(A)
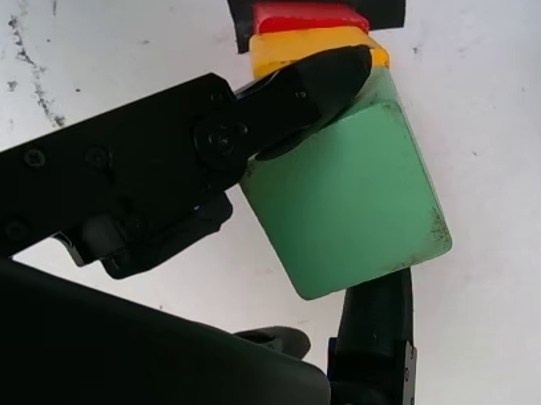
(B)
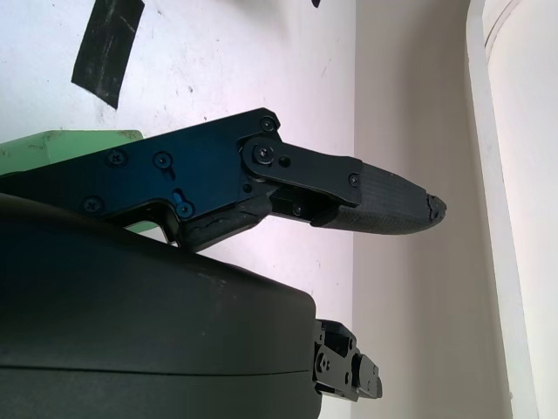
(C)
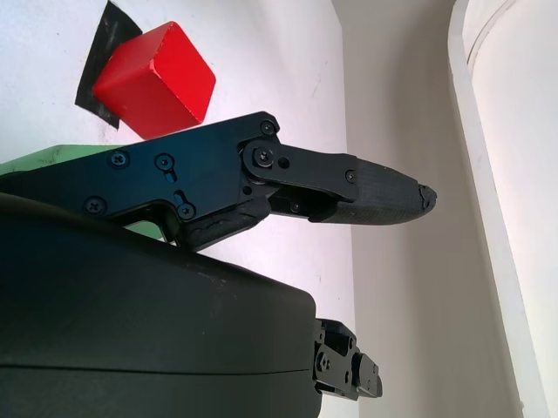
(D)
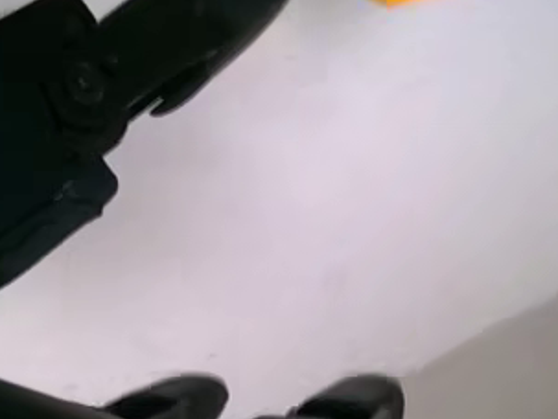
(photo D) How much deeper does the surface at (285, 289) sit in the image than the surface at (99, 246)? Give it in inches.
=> 5 inches
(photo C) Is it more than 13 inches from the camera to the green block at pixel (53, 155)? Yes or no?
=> No
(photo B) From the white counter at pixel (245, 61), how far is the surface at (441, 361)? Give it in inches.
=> 24 inches
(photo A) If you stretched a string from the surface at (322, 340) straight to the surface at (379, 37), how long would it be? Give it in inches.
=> 8 inches
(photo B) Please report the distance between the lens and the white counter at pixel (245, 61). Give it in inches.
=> 14 inches
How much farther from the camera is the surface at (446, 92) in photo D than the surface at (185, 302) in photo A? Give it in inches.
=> 5 inches
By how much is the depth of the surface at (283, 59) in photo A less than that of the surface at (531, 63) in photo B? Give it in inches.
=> 25 inches
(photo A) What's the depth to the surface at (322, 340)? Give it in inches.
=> 14 inches
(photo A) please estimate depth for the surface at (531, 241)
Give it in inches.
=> 13 inches
